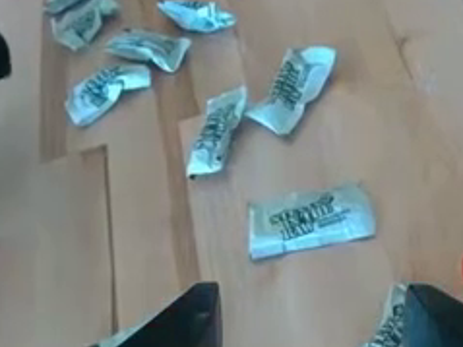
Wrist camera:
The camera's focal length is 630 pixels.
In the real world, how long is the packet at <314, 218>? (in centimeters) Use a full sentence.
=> Measured end to end, the packet at <314, 218> is approximately 5.9 centimeters.
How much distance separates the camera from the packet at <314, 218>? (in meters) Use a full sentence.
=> Measured from the camera, the packet at <314, 218> is 0.301 meters away.
